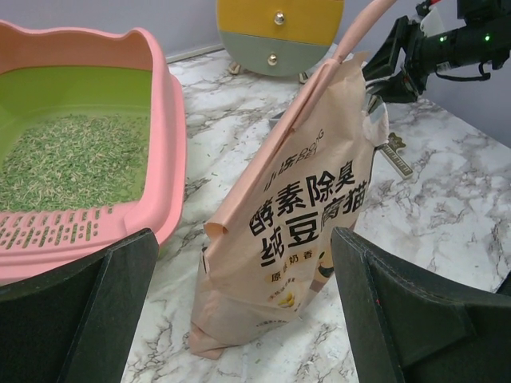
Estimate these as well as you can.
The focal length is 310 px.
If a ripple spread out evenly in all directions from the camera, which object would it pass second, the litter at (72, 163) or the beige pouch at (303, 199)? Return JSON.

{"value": "the litter"}

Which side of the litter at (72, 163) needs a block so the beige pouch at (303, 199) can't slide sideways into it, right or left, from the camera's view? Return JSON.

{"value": "right"}

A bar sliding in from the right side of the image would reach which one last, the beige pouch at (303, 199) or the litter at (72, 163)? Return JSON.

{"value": "the litter"}

